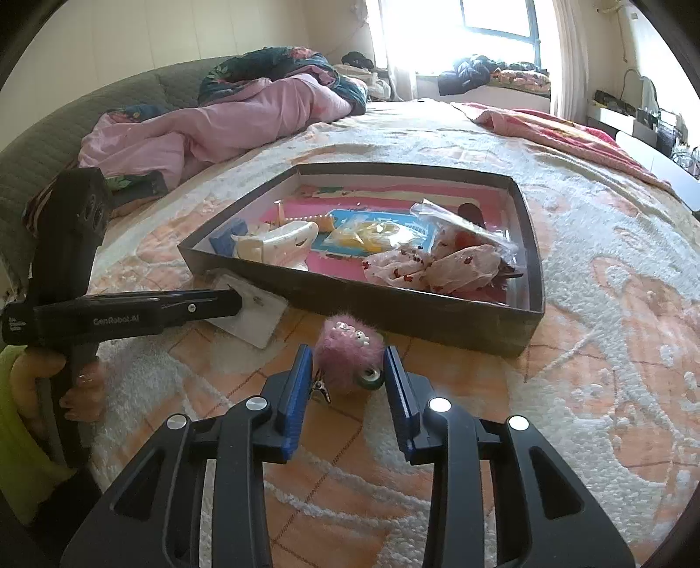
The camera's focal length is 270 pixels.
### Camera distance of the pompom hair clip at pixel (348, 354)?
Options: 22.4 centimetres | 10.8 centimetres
10.8 centimetres

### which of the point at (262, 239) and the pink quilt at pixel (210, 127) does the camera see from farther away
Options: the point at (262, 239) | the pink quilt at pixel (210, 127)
the pink quilt at pixel (210, 127)

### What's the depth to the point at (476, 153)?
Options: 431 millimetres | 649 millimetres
431 millimetres

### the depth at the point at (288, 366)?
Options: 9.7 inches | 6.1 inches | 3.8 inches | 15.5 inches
6.1 inches

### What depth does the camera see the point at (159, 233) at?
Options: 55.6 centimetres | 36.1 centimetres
36.1 centimetres

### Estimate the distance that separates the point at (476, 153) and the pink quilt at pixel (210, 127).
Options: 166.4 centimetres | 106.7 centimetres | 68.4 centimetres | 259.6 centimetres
68.4 centimetres

